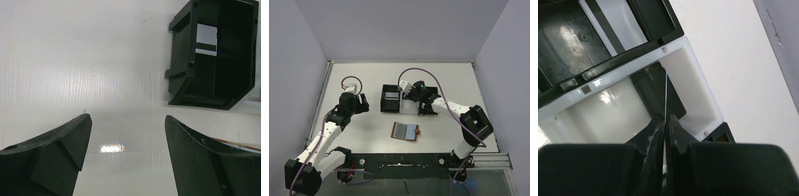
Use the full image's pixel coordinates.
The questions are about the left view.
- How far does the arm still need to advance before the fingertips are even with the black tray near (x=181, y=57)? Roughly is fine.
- 14 cm
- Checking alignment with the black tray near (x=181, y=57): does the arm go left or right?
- Right
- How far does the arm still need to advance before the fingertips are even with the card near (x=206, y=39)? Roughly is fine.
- 21 cm
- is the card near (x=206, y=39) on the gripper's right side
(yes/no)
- Yes
